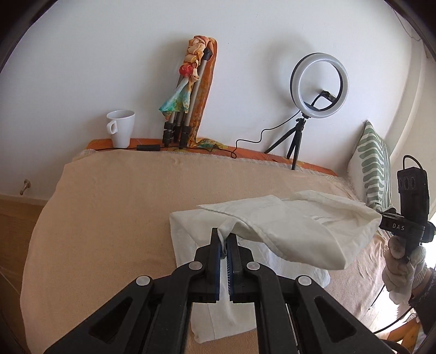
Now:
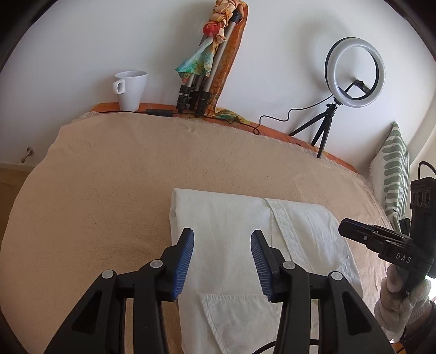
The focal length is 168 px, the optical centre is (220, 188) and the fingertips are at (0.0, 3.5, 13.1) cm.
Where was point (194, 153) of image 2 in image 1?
[182, 183]
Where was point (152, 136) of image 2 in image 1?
[146, 171]
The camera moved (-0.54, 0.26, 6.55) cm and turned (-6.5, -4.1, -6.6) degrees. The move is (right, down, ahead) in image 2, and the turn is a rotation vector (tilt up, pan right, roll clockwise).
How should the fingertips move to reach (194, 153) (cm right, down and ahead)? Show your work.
Same point in image 1: (182, 183)
Lens distortion: small
With the camera's turn undone = (182, 183) rotated by (6.5, 4.1, 6.6) degrees = (196, 160)
Shift in y = 160 - 153 = 7 px, too small to triangulate
Estimated depth ≈ 29.0 cm
Right of the camera = (x - centre x) · depth / focal length = (194 - 220) · 29.0 / 168 = -4.5 cm
Down from the camera = (y - centre y) · depth / focal length = (153 - 188) · 29.0 / 168 = -6.0 cm
Offset = (right, down, depth) - fingertips = (-4.5, -6.0, 29.0) - (0.0, 3.5, 13.1) = (-4.5, -9.5, 15.9) cm
Between the fingers? no
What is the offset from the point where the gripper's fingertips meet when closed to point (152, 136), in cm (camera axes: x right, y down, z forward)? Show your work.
Same point in image 1: (146, 171)
Lens distortion: small
With the camera's turn undone = (146, 171) rotated by (6.5, 4.1, 6.6) degrees = (162, 145)
Shift in x = 162 - 152 = 10 px
Pixels from centre = 162 - 220 = -58 px
Depth = (focal length · move right - pixels from centre · move ahead) / shift = (168 · (-0.54) - (-58) · 6.55) / 10 = (-90.72 - (-379.9)) / 10 = 289.18 / 10 = 28.9 cm
Right of the camera ≈ -12.9 cm
Down from the camera ≈ -10.0 cm
Offset = (right, down, depth) - fingertips = (-12.9, -10.0, 28.9) - (0.0, 3.5, 13.1) = (-12.9, -13.5, 15.8) cm
Between the fingers? no
